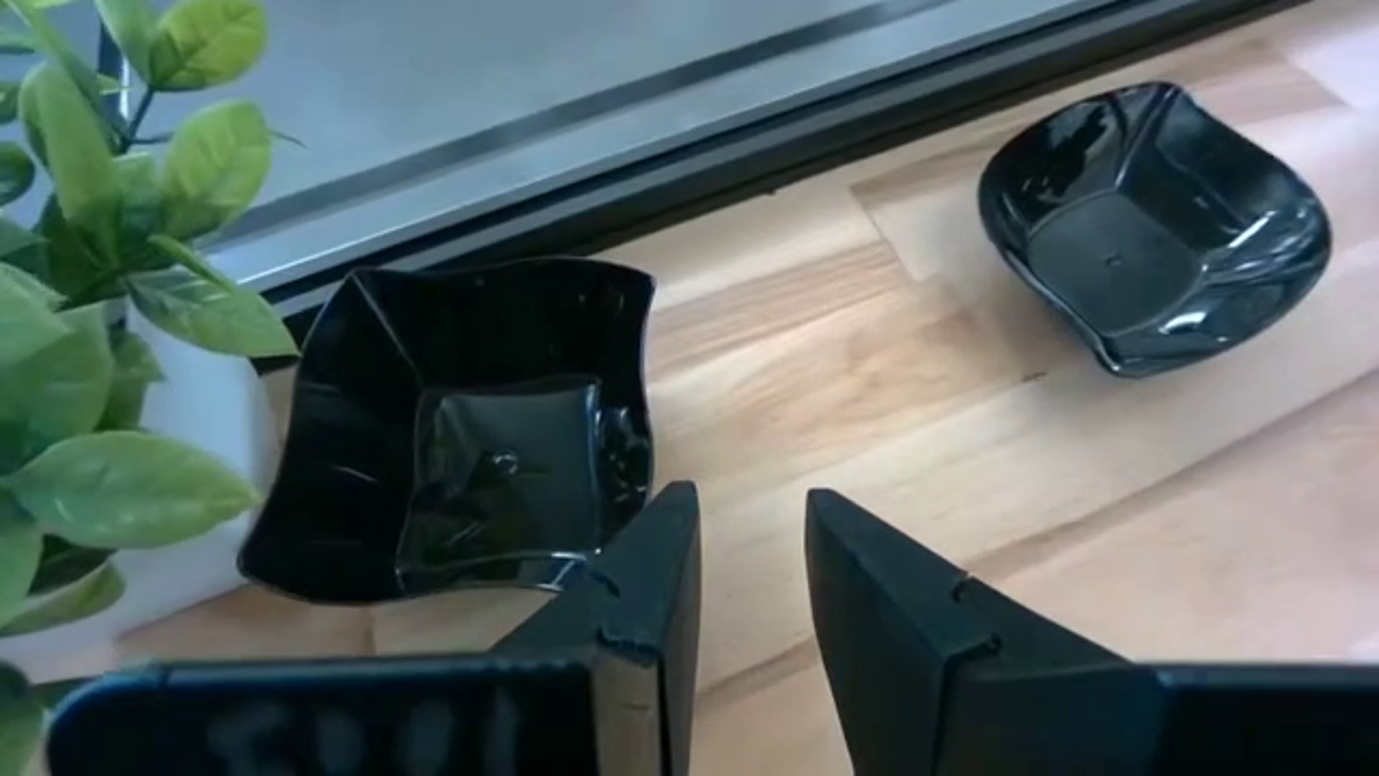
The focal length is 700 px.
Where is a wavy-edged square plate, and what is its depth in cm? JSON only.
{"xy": [466, 432], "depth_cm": 20.0}
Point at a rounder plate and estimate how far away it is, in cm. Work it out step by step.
Location: (1149, 199)
Edge pixels: (1052, 112), (1258, 332)
Size in the image = √((1258 − 1052)² + (332 − 112)²) = 301 px
Physical size ≈ 8.4 cm
Distance from the camera = focal length × physical size ÷ size in the image = 700 × 8.4 ÷ 301 = 19.5 cm
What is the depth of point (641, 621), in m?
0.064
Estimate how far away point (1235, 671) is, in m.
0.036
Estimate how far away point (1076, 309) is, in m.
0.181
